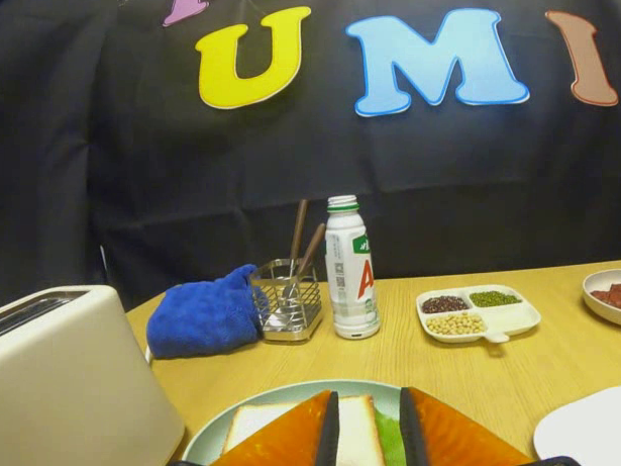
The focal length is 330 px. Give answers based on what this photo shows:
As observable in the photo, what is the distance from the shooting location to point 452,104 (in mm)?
538

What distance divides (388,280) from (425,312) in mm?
206

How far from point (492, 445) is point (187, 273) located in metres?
0.79

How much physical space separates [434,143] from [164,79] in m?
0.70

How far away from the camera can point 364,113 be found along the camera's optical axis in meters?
0.59

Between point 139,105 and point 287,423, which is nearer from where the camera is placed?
point 287,423

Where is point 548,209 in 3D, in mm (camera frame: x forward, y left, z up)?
(509, -445, 63)

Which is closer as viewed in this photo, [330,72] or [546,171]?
[546,171]

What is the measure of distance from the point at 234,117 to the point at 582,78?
75.0cm

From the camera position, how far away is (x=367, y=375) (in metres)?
0.31

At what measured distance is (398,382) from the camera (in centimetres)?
28.7

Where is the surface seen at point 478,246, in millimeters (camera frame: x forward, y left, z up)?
(563, -312, -24)

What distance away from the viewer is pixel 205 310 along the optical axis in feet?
1.39

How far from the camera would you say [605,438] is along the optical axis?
0.358 feet

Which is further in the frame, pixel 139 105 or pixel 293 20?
pixel 139 105

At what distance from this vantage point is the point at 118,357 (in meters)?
0.18

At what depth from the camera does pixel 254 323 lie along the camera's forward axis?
0.42 meters

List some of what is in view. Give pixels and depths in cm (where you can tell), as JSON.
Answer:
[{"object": "bottle", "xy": [351, 270], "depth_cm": 38.7}, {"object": "white tray", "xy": [618, 440]}, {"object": "pale green plate", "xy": [300, 388], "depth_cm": 26.3}, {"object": "blue cloth", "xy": [205, 316], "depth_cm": 41.5}, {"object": "cream toaster", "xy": [50, 390]}]
